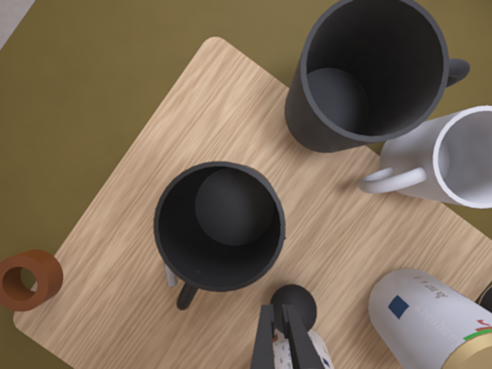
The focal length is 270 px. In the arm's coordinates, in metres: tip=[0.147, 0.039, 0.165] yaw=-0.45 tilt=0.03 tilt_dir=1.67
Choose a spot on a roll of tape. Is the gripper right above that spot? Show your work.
Roll of tape: at (14, 285)
Spot straight below the gripper: (270, 244)
Error right in the image ≈ -0.241 m
Error up in the image ≈ -0.042 m
Image right, in the arm's axes = (cos(yaw), sin(yaw)) = (cos(-0.45), sin(-0.45)) = (0.900, -0.435)
Image up, in the arm's axes = (-sin(yaw), cos(yaw)) = (0.435, 0.900)
Move = error right × image right + error up × image up = -0.241 × (0.900, -0.435) + (-0.042) × (0.435, 0.900) = (-0.235, 0.067) m
New position = tip + move = (0.147, 0.039) + (-0.235, 0.067) = (-0.088, 0.106) m
Distance to move = √((-0.235)² + 0.067²) = 0.244 m
Lined up (within 0.02 m)? 0.244 ≥ 0.02, so no
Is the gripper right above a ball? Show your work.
Ball: at (300, 303)
Spot straight below the gripper: (270, 244)
Error right in the image ≈ 0.024 m
Error up in the image ≈ -0.041 m
Image right, in the arm's axes = (cos(yaw), sin(yaw)) = (cos(-0.45), sin(-0.45)) = (0.900, -0.435)
Image up, in the arm's axes = (-sin(yaw), cos(yaw)) = (0.435, 0.900)
Move = error right × image right + error up × image up = 0.024 × (0.900, -0.435) + (-0.041) × (0.435, 0.900) = (0.004, -0.047) m
New position = tip + move = (0.147, 0.039) + (0.004, -0.047) = (0.151, -0.008) m
Distance to move = √(0.004² + (-0.047)²) = 0.047 m
Lined up (within 0.02 m)? 0.047 ≥ 0.02, so no
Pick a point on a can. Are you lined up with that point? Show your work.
Can: at (446, 327)
Spot straight below the gripper: (270, 244)
Error right in the image ≈ 0.109 m
Error up in the image ≈ -0.028 m
Image right, in the arm's axes = (cos(yaw), sin(yaw)) = (cos(-0.45), sin(-0.45)) = (0.900, -0.435)
Image up, in the arm's axes = (-sin(yaw), cos(yaw)) = (0.435, 0.900)
Move = error right × image right + error up × image up = 0.109 × (0.900, -0.435) + (-0.028) × (0.435, 0.900) = (0.086, -0.073) m
New position = tip + move = (0.147, 0.039) + (0.086, -0.073) = (0.233, -0.034) m
Distance to move = √(0.086² + (-0.073)²) = 0.113 m
Lined up (within 0.02 m)? 0.113 ≥ 0.02, so no
